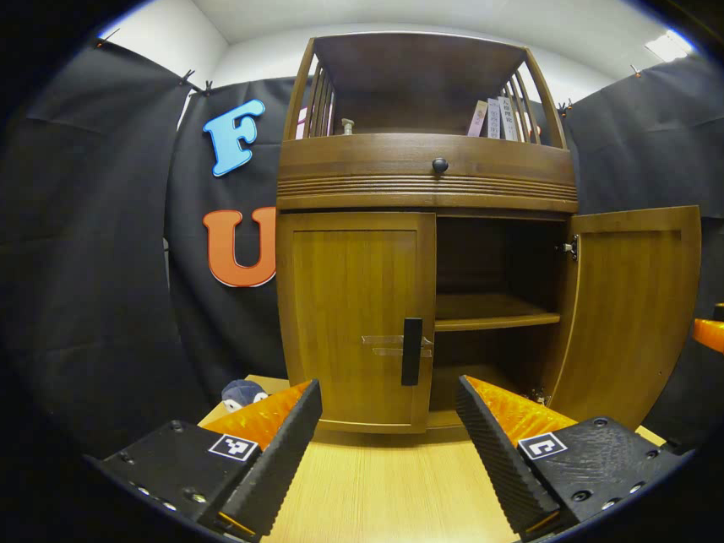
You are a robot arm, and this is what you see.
Q: Estimate the distance that separates the double-door shoe cabinet at <424, 185> and the spot at <289, 429>.
A: 41.8 cm
Q: Tell me the distance from the camera to the double-door shoe cabinet at <424, 185>.
A: 41.3 cm
Q: How far does the spot at <298, 379> lie from the point of view of this shot?
A: 49.1 cm
Q: Camera distance of the spot at <383, 235>?
A: 43.6 cm
Q: distance the spot at <298, 379> and the spot at <273, 426>
A: 43.6 cm
Q: Do you think the spot at <273, 426> or the spot at <202, 165> is closer to the camera?
A: The spot at <273, 426>
Q: If I'm looking through this camera, how far away is the spot at <289, 429>?
A: 9.7 cm
Q: how far away is the spot at <374, 230> from the camera in this shot
A: 43.8 cm
